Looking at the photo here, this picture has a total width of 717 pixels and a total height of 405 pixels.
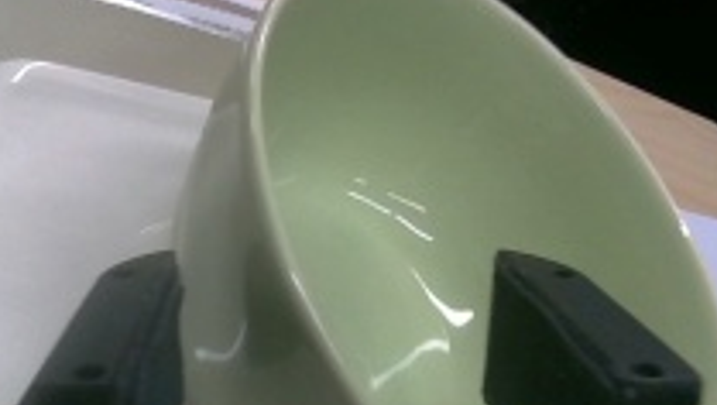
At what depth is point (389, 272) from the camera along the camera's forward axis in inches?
7.47

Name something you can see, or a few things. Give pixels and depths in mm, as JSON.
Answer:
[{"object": "bowl", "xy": [430, 248], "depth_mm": 193}, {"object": "dish", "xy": [36, 176], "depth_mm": 151}]

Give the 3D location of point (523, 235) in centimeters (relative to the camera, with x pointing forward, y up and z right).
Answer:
(18.8, -0.8, 3.9)

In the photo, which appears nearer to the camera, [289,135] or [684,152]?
[289,135]

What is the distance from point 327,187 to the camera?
18.0 centimetres

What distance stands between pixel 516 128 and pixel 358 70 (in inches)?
1.68

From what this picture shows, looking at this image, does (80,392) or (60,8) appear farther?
(60,8)

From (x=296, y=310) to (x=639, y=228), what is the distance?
0.378 ft

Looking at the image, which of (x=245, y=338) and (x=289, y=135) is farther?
(x=289, y=135)

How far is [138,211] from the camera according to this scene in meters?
0.17

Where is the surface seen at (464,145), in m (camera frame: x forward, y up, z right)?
(0.182, 0.013, 0.024)

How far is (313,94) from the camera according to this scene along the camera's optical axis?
15.8 cm

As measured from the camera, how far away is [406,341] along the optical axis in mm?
186

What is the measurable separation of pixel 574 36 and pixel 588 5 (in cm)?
6.6

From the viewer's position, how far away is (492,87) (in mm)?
176

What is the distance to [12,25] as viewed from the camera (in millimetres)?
155

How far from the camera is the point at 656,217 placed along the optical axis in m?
0.18
